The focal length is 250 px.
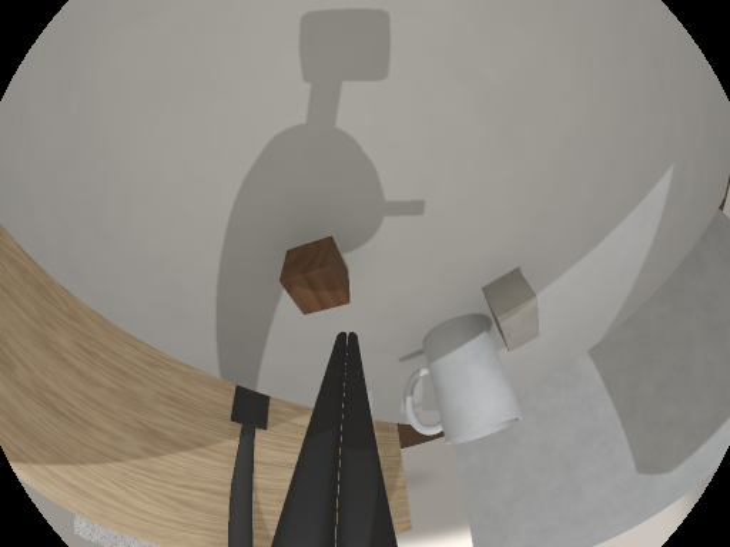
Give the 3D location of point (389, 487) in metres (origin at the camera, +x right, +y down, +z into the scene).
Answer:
(0.070, 0.604, 0.523)

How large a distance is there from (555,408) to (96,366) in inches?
39.38

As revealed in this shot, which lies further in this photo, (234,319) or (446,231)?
(234,319)

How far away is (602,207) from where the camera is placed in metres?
0.156

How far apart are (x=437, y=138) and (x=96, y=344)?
583 mm

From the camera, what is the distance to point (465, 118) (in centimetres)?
11.5

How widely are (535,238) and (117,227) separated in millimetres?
346

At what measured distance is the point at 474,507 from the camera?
0.427 m

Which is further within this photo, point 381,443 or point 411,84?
point 381,443

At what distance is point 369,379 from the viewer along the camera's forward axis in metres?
0.312

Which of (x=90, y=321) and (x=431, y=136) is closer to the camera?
(x=431, y=136)

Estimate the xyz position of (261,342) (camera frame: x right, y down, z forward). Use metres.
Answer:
(-0.107, 0.071, 0.237)

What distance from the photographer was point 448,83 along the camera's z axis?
10.1cm

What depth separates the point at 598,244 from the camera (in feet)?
0.612

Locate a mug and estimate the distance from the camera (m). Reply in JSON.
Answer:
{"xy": [464, 382], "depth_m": 0.187}

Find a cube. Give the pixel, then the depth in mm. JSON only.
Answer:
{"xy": [315, 277], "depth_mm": 140}

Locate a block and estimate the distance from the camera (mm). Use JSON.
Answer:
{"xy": [513, 308], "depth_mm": 178}

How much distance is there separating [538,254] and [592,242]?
0.083 m

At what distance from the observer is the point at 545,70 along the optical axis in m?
0.088

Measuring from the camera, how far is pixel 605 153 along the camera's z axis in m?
0.121
